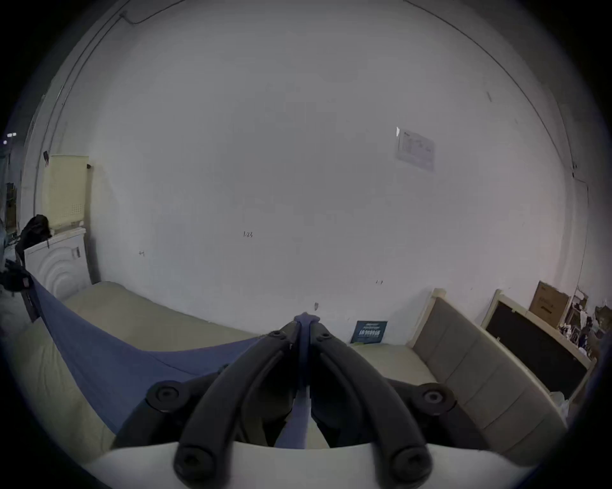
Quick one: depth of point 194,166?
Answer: 63.5 cm
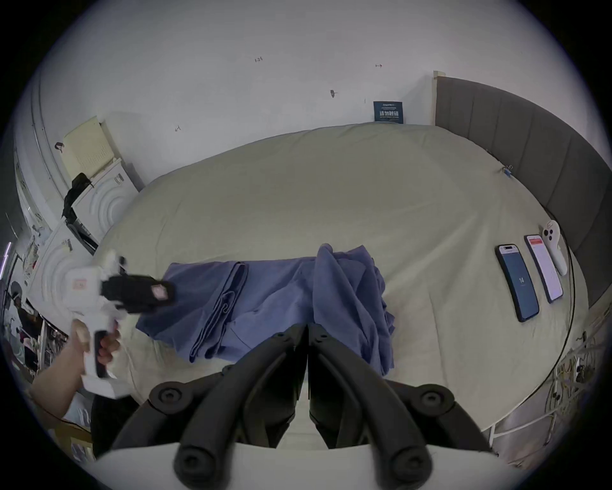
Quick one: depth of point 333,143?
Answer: 60.6 cm
